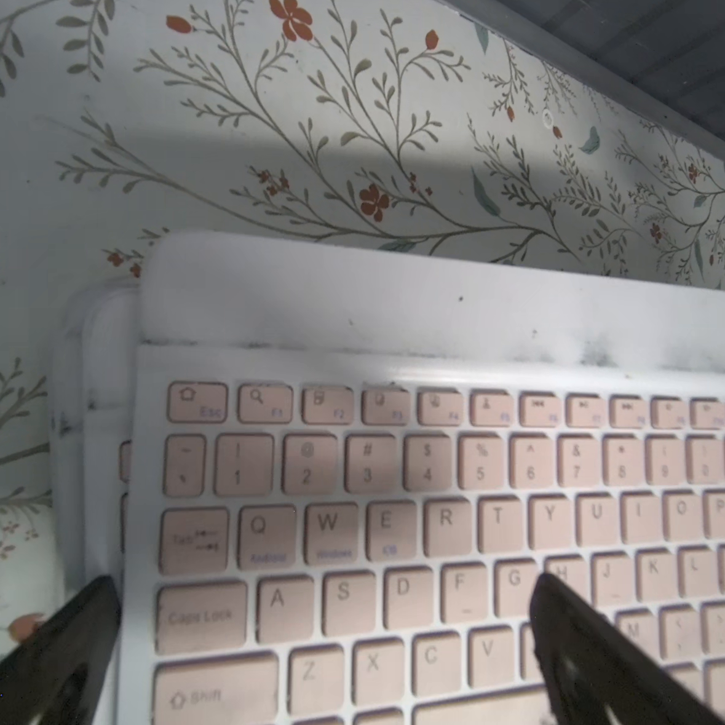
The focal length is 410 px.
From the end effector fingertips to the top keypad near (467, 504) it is 4.7 cm.
